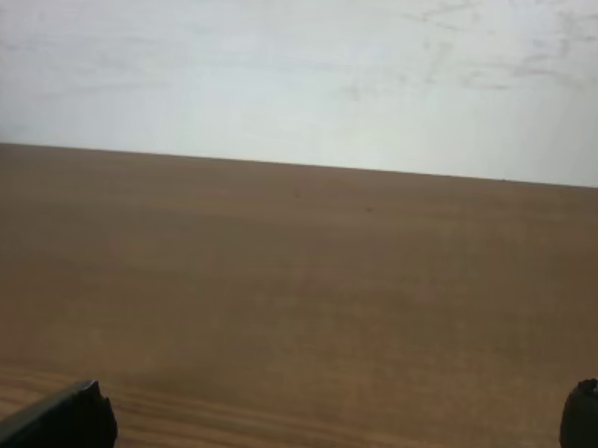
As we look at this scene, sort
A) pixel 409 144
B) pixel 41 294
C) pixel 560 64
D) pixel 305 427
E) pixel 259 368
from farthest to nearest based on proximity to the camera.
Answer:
pixel 409 144, pixel 560 64, pixel 41 294, pixel 259 368, pixel 305 427

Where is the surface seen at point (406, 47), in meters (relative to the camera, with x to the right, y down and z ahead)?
(0.121, -0.198, 0.544)

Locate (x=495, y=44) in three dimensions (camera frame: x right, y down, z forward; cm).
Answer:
(21.5, -19.6, 52.2)

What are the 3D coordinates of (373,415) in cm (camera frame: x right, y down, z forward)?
(4.5, 11.7, 29.6)

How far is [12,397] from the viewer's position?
31.7 centimetres

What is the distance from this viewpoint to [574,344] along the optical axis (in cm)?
34.2

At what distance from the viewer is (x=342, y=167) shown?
629 millimetres

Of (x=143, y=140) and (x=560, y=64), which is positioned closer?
(x=560, y=64)

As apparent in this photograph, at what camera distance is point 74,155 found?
2.222ft

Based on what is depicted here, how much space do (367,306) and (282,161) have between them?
1.004 feet

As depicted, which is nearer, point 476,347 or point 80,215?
point 476,347

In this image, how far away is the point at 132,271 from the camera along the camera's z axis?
1.430ft

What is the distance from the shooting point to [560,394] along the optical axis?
0.304m

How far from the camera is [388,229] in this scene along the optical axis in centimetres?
49.1

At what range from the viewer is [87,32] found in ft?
2.013

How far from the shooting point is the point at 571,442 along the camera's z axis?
0.089m

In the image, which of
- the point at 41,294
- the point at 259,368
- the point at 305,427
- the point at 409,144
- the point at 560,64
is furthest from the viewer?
the point at 409,144

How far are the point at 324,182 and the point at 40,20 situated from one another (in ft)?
1.308

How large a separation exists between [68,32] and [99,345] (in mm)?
437

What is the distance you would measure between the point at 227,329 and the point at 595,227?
15.26 inches

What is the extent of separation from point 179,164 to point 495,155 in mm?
397

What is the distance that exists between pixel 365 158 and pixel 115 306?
1.158 feet

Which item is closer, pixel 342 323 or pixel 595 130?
pixel 342 323
